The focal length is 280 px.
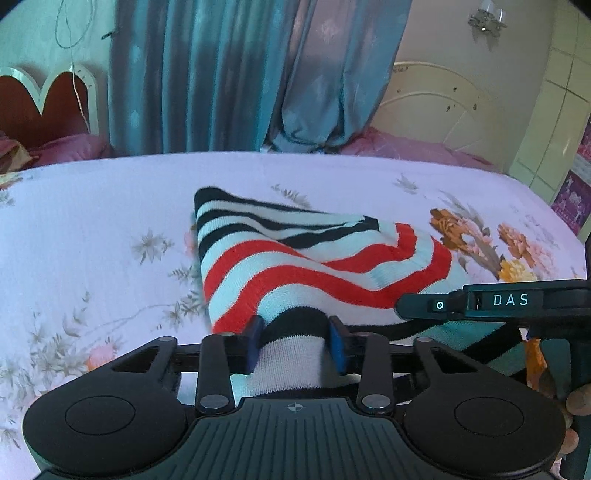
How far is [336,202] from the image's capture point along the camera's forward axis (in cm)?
37.5

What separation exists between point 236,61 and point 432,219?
49.07 inches

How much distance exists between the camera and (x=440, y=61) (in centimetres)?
125.7

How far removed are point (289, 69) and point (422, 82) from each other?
864 mm

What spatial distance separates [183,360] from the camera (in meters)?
0.087

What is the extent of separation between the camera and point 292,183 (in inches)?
15.50

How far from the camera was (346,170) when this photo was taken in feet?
1.493

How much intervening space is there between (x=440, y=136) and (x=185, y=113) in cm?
165.0

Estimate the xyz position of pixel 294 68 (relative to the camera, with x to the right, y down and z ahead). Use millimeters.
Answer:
(-2, -909, 1133)

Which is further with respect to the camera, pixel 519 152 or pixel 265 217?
pixel 519 152

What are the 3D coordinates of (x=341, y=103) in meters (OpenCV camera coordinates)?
(0.246, -0.800, 1.295)

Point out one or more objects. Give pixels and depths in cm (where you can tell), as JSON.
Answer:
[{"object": "cream headboard", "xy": [443, 110], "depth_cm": 150.5}, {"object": "red heart-shaped headboard", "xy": [48, 106]}, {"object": "flowered bedsheet", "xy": [92, 221], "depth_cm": 26.9}]

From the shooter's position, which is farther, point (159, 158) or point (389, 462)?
point (159, 158)

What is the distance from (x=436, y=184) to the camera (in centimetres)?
49.0

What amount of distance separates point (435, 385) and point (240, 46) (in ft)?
4.845

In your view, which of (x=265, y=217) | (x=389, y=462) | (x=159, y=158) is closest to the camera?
(x=389, y=462)

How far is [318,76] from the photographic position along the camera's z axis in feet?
3.884

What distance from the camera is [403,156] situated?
4.455ft
